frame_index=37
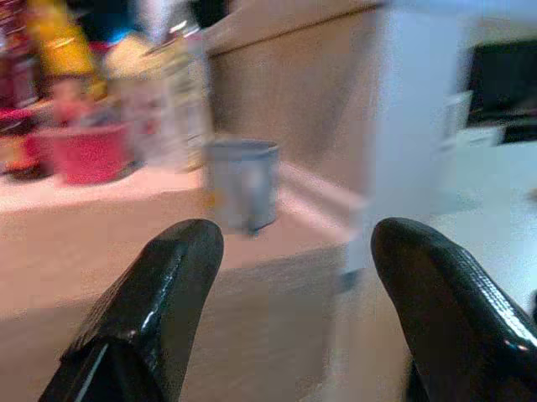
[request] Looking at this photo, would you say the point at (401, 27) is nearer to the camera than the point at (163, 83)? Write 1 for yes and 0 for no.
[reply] 1
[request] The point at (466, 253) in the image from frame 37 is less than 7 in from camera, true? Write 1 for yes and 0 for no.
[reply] 1
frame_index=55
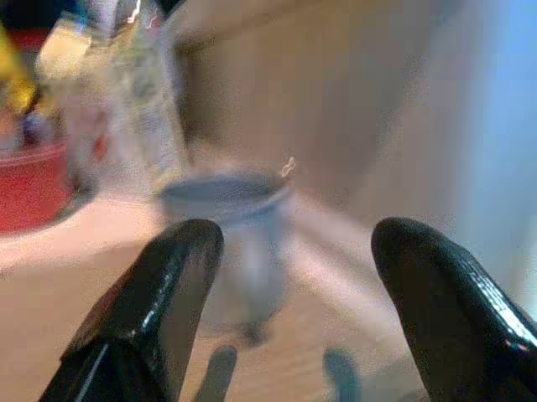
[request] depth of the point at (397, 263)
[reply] 3.5 in
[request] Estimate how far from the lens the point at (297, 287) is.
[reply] 8.9 in
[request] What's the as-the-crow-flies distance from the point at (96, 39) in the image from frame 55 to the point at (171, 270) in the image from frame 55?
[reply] 17.0 in
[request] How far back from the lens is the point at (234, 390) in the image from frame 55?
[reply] 6.4 in
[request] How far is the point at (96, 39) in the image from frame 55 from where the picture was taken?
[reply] 15.8 in
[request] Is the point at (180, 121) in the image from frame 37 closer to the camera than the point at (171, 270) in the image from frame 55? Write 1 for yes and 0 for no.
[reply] 0
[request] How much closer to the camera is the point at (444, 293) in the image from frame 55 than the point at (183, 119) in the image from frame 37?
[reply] 17.4 in
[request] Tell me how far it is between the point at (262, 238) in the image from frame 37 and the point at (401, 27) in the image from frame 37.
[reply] 8.0 in
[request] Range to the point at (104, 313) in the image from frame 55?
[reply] 2.4 in
